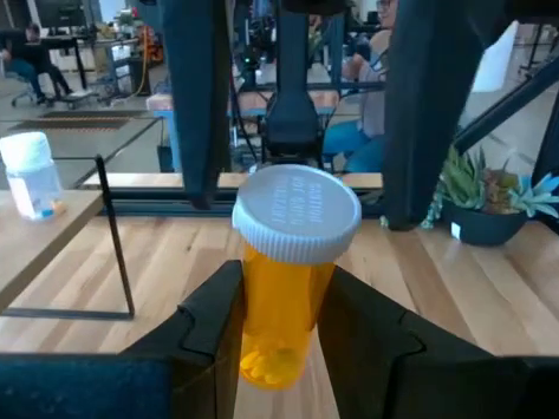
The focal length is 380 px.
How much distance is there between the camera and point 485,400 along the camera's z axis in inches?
1.72

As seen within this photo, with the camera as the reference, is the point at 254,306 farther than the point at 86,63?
No

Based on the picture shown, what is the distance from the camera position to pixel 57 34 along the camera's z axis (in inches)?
172.20

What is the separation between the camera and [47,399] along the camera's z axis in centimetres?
3.3

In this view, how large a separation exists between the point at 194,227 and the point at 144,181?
0.201 metres

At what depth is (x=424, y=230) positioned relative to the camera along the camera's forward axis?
1.829 feet

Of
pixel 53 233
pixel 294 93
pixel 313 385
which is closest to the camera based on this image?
pixel 53 233

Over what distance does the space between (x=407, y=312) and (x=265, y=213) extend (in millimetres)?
34

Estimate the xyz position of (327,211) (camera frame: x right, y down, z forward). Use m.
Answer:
(0.010, 0.001, 0.083)

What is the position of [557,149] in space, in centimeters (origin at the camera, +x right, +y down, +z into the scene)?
(36.3, -7.9, 52.6)

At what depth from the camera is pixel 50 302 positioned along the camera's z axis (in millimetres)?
414

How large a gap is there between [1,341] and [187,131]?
1.318 ft

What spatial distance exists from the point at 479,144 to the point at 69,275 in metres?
0.555

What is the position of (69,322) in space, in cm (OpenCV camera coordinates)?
(-22.2, 12.0, 38.5)

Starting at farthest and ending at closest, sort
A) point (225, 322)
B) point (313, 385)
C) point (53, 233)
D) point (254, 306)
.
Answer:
point (313, 385)
point (53, 233)
point (254, 306)
point (225, 322)

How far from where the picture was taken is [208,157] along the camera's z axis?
9.2cm

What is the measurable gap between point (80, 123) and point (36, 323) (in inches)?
165.64

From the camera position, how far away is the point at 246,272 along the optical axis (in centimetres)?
9.0

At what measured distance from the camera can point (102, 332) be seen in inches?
14.72

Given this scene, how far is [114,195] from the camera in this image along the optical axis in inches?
25.17

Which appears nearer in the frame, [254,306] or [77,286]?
[254,306]

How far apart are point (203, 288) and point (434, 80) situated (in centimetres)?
6.6

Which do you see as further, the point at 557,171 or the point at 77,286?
the point at 557,171
